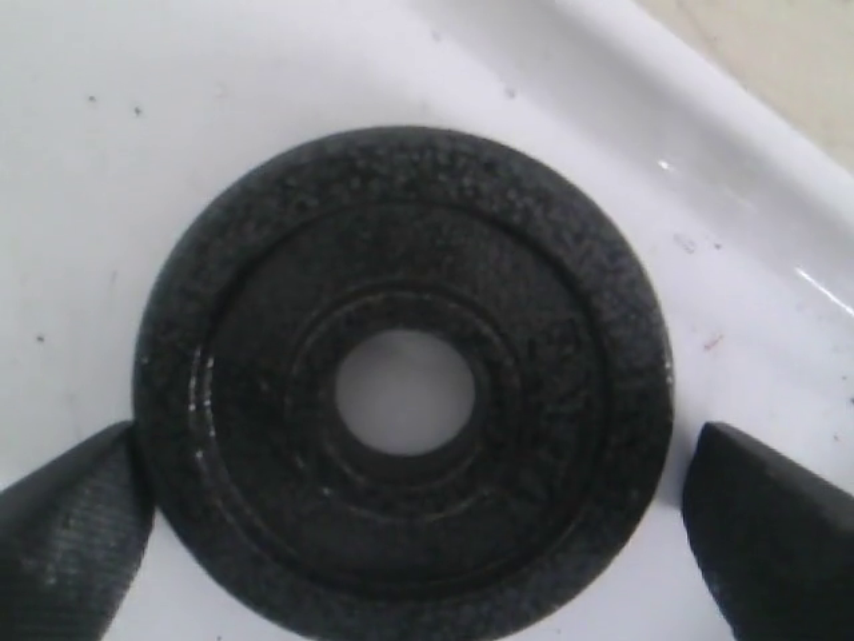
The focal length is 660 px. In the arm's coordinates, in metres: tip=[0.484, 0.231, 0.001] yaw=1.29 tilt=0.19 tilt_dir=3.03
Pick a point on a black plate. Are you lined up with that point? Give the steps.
Black plate: pixel (402, 227)
Going straight down, the gripper lands at: (421, 464)
Offset right in the picture ≈ -0.004 m
Offset up in the picture ≈ 0.045 m
Picture right, in the arm's axes = (cos(yaw), sin(yaw)) = (cos(1.29), sin(1.29)) = (0.277, 0.961)
Picture up, in the arm's axes = (-sin(yaw), cos(yaw)) = (-0.961, 0.277)
Move = offset right * picture right + offset up * picture up = -0.004 * (0.277, 0.961) + 0.045 * (-0.961, 0.277) = (-0.044, 0.009) m
Target = tip + move = (0.484, 0.231) + (-0.044, 0.009) = (0.440, 0.240) m
Length of the move = sqrt((-0.044)^2 + 0.009^2) = 0.045 m
Lined up (within 0.02 m)? 0.045 >= 0.02, so no
